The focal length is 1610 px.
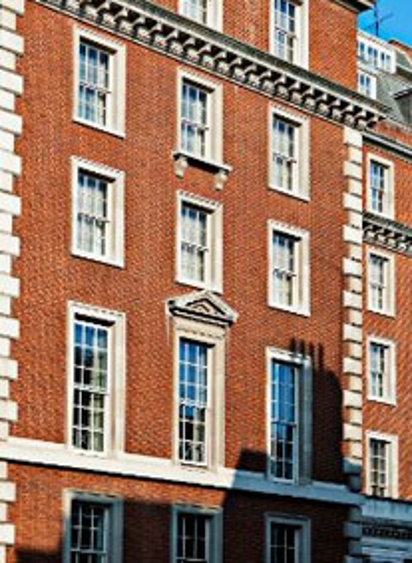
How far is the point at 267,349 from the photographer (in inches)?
1678

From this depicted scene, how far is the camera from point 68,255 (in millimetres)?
37611

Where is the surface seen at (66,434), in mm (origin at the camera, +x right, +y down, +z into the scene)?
(-3193, 3512, 36789)

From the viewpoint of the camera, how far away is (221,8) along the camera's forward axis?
43.0 metres

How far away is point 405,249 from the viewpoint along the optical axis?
184ft

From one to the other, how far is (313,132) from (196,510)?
38.9ft

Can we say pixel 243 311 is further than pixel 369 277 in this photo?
No

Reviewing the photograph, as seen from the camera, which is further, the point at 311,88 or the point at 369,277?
the point at 369,277

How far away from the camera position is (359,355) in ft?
149

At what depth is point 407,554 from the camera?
52824mm

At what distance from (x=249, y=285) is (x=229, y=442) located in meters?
4.28

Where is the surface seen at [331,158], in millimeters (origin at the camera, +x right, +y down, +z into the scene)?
(3586, -3529, 45965)

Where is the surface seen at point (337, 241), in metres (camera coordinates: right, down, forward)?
(3.73, -1.13, 45.65)

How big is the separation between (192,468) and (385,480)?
51.2ft

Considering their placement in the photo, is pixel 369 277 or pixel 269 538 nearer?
pixel 269 538

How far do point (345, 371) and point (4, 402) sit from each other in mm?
12748

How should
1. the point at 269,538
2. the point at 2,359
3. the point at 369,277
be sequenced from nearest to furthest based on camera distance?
the point at 2,359 → the point at 269,538 → the point at 369,277

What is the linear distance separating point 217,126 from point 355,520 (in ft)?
37.9

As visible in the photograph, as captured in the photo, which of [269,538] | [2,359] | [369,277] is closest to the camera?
[2,359]

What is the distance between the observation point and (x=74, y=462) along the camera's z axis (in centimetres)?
3666

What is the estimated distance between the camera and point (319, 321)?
1756 inches

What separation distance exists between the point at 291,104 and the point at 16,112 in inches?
407

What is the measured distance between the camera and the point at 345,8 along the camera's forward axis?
1863 inches
